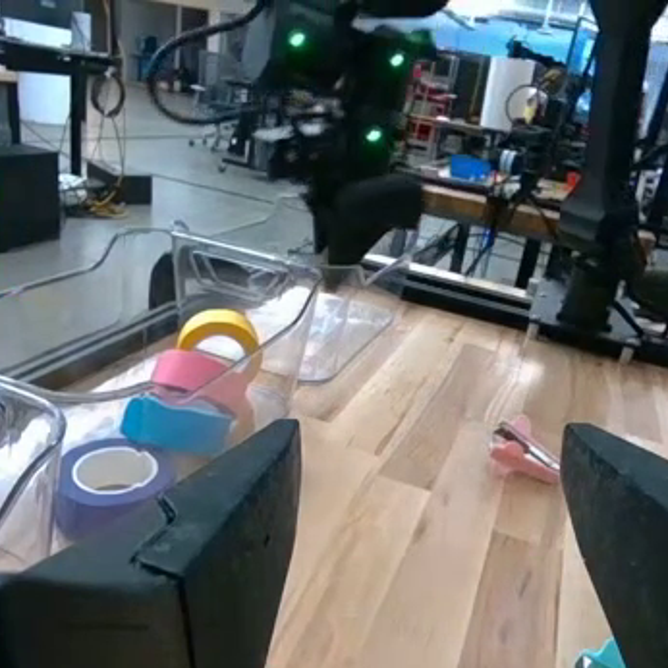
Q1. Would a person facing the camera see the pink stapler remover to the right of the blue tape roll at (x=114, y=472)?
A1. No

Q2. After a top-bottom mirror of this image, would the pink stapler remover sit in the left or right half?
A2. Right

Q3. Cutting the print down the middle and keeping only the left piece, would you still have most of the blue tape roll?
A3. Yes

